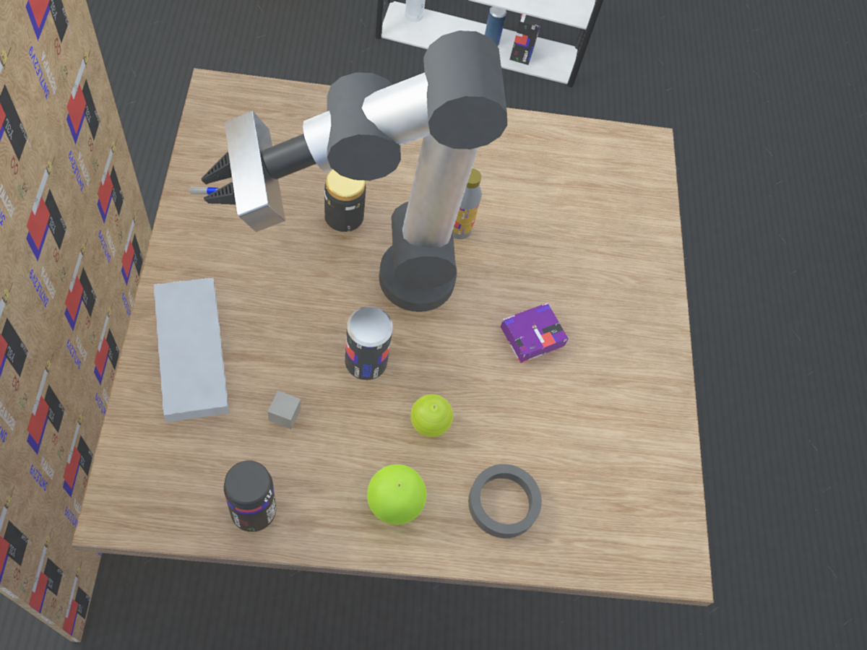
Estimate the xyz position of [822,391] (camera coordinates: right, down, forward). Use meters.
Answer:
(1.044, 0.179, 2.418)

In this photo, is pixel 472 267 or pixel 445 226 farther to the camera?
pixel 472 267

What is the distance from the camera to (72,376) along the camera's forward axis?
167.5 centimetres

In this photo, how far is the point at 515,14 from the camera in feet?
9.736

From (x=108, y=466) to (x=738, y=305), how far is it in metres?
1.828

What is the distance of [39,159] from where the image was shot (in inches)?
55.18

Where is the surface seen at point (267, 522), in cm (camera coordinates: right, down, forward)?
(-22.8, 27.2, 124.0)

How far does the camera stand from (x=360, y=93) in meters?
1.155

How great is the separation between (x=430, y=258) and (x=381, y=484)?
0.336 meters

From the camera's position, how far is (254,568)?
2.031 meters

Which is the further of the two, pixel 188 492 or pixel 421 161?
pixel 188 492

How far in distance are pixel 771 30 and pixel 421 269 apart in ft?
7.459

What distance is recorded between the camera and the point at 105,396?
1.901m

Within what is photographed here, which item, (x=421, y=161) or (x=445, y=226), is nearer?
(x=421, y=161)

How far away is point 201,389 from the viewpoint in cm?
131.6

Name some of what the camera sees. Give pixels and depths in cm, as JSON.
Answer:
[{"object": "cube", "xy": [284, 409], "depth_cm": 130.7}, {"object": "box", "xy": [534, 332], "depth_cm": 142.5}]

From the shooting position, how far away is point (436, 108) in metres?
1.043

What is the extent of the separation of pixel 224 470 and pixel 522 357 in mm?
482
